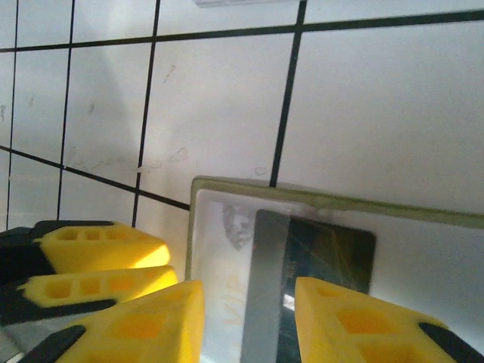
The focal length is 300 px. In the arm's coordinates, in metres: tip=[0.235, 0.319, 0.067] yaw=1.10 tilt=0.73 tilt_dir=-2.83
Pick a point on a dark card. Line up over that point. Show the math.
Dark card: pixel (325, 257)
Spot straight below the gripper: (304, 263)
Offset right in the image ≈ 0.009 m
Offset up in the image ≈ 0.004 m
Image right, in the arm's axes = (cos(yaw), sin(yaw)) = (cos(1.10), sin(1.10)) = (0.454, 0.891)
Image up, in the arm's axes = (-sin(yaw), cos(yaw)) = (-0.891, 0.454)
Move = offset right * image right + offset up * image up = 0.009 * (0.454, 0.891) + 0.004 * (-0.891, 0.454) = (0.001, 0.010) m
New position = tip + move = (0.235, 0.319) + (0.001, 0.010) = (0.236, 0.329) m
Distance to move = sqrt(0.001^2 + 0.010^2) = 0.010 m
Lined up before the move (within 0.02 m)? 0.010 < 0.02, so yes
